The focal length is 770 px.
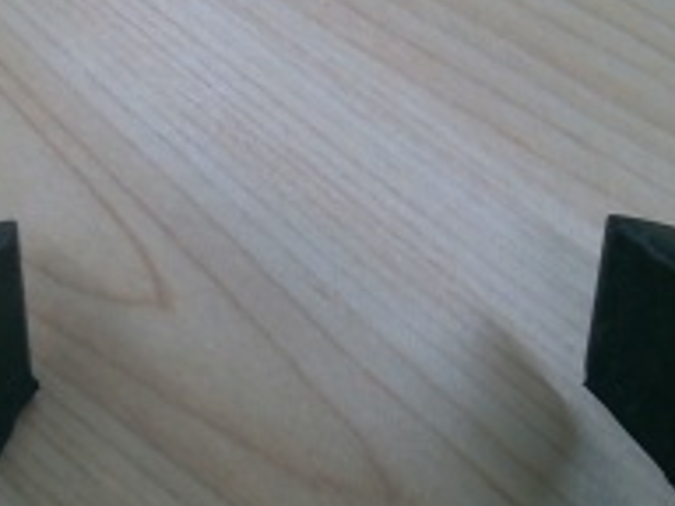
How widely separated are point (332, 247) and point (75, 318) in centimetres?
3.9

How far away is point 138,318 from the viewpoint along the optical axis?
4.22 inches

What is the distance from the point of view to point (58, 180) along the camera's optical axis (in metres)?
0.112

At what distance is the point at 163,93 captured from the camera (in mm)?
121

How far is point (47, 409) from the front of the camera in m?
0.100

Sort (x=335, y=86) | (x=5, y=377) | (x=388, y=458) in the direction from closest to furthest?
(x=5, y=377) → (x=388, y=458) → (x=335, y=86)

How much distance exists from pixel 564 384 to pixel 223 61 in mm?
73

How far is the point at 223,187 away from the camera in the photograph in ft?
0.384

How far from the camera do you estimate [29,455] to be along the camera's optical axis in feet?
0.320

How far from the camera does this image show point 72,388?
4.01 inches

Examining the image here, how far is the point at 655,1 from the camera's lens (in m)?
0.148

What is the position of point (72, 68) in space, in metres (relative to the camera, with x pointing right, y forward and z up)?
(-0.044, 0.120, 0.030)

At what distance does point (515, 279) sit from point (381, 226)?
22 mm

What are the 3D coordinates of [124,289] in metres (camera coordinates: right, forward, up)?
(-0.031, 0.108, -0.005)

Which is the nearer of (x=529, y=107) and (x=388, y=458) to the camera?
(x=388, y=458)

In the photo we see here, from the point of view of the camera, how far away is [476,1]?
5.51 inches

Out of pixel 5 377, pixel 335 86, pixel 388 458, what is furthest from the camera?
pixel 335 86

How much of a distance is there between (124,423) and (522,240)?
66mm

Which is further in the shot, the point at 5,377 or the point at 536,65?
the point at 536,65

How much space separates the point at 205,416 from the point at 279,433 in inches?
0.40

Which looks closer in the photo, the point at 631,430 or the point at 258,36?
the point at 631,430

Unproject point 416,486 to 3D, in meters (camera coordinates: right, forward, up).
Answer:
(0.010, 0.106, -0.031)
